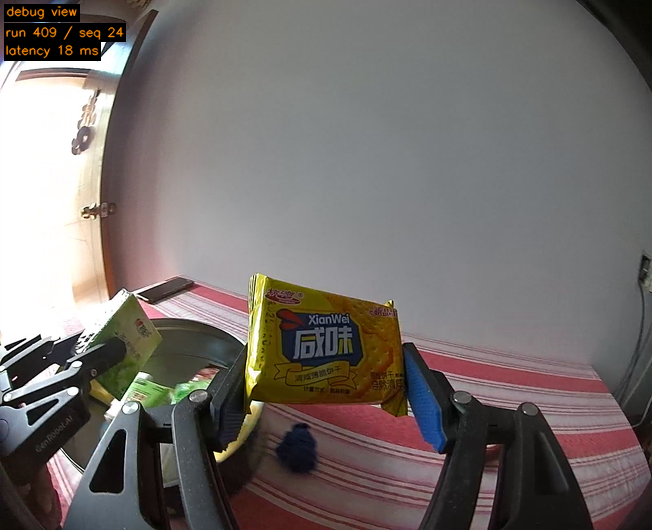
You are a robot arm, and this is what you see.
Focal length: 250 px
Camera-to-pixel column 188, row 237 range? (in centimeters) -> Around 60 cm
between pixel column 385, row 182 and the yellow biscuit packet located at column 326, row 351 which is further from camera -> Pixel column 385, row 182
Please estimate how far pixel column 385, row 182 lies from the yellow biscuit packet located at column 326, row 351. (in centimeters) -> Around 37 cm
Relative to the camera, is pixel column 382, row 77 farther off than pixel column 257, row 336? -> Yes
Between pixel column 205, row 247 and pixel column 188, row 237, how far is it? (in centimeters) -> Around 8 cm
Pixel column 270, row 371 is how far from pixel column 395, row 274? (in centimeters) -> Around 38 cm
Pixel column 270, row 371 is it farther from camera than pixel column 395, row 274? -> No
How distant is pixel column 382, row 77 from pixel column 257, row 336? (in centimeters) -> Around 47 cm
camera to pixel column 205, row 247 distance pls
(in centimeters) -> Around 58 cm
